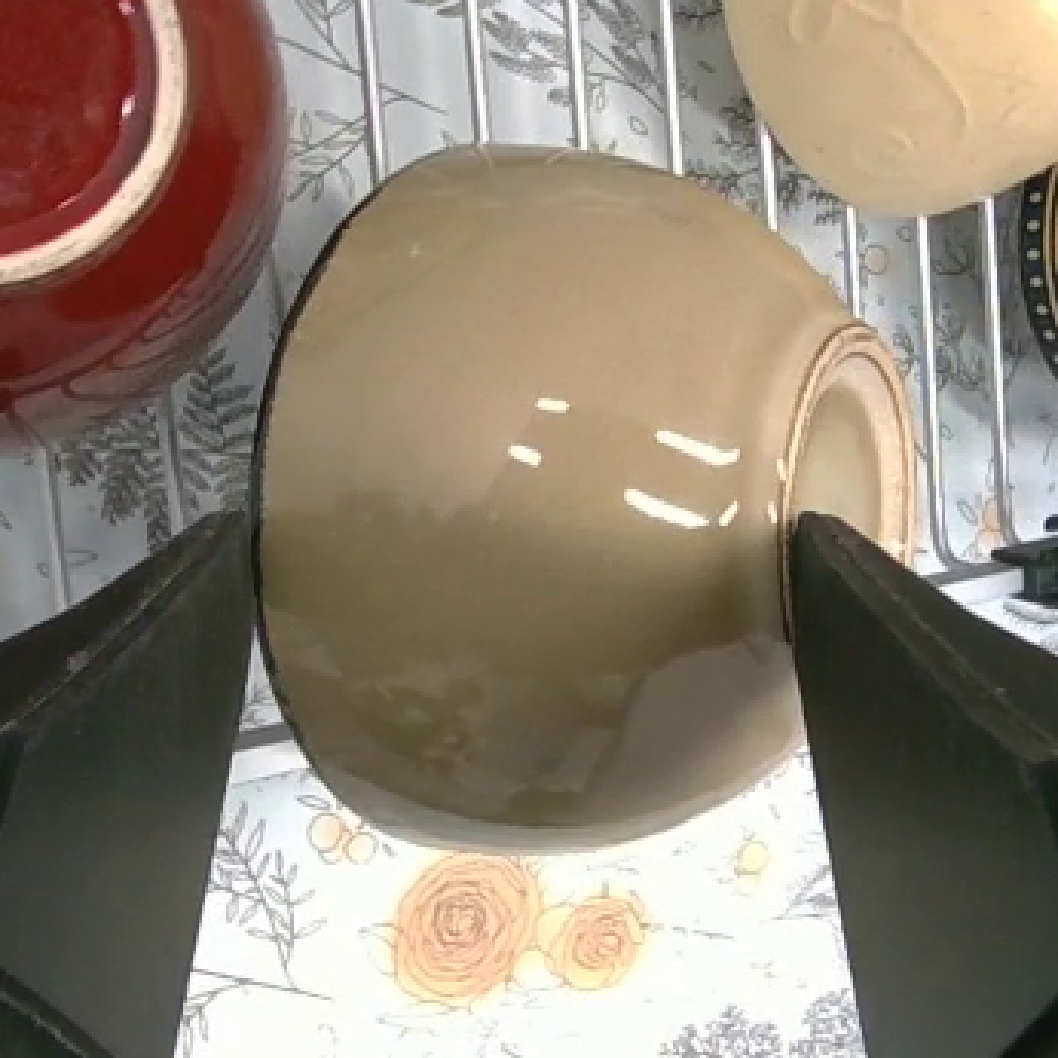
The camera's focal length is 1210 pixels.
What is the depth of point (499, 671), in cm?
13.8
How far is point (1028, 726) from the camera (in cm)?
8.2
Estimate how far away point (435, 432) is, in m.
0.14
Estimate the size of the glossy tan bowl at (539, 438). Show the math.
Real size ≈ 9.1 cm
Edges: (584, 151), (584, 848)
Apparent size = 848 − 151 = 697 px
